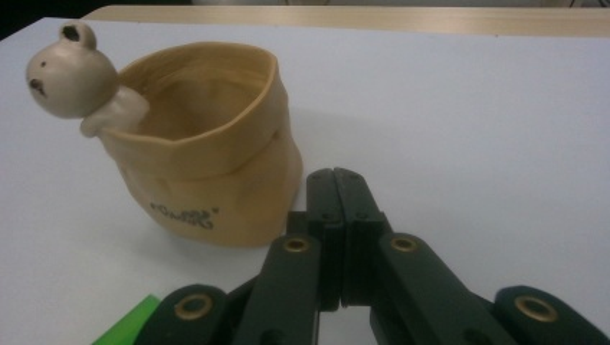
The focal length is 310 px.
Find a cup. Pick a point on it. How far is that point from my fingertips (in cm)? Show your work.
Where the fingertips would meet: pixel (329, 196), depth: about 11.2 cm
Cup: pixel (209, 173), depth: about 11.5 cm
Ahead = object depth - fingertip depth = 11.5 - 11.2 = 0.3 cm
Right of the fingertips: about -4.4 cm
Down from the fingertips: about -0.8 cm
Total distance = sqrt(ahead^2 + right^2 + down^2) = sqrt(0.3^2 + (-4.4)^2 + (-0.8)^2) = 4.5 cm
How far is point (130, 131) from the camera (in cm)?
11.4
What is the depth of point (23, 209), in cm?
20.3
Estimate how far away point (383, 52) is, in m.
0.261
